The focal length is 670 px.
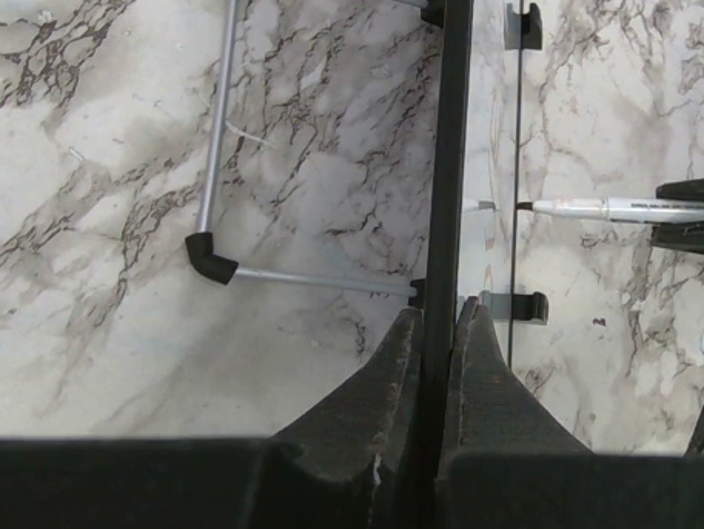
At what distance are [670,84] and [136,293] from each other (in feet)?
1.183

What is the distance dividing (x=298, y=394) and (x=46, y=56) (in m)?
0.172

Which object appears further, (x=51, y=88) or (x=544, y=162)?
(x=544, y=162)

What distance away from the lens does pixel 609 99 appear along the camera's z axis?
401 mm

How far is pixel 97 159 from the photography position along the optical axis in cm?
29.0

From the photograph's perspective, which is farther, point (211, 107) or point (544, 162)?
point (544, 162)

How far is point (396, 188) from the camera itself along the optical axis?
334 millimetres

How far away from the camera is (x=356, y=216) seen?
0.324m

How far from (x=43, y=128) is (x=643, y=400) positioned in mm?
328

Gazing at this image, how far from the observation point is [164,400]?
283 millimetres

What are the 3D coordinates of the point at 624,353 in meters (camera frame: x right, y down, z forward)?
(0.158, 0.053, 0.368)

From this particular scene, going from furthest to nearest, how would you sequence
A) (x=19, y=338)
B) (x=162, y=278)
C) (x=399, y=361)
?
(x=162, y=278) → (x=19, y=338) → (x=399, y=361)

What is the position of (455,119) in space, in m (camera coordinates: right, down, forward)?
(0.020, -0.028, 0.127)

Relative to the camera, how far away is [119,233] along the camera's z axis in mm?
288

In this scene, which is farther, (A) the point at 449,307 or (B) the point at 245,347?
(B) the point at 245,347

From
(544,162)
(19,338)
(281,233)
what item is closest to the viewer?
(19,338)

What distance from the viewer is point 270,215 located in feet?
1.018

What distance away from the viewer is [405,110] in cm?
34.4

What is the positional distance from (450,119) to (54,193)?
205 mm

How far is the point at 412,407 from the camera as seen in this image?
0.091 metres

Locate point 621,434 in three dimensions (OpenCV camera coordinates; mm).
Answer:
(151, 96, 357)

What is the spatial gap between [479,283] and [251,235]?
0.169 m

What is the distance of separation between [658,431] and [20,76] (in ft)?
1.183
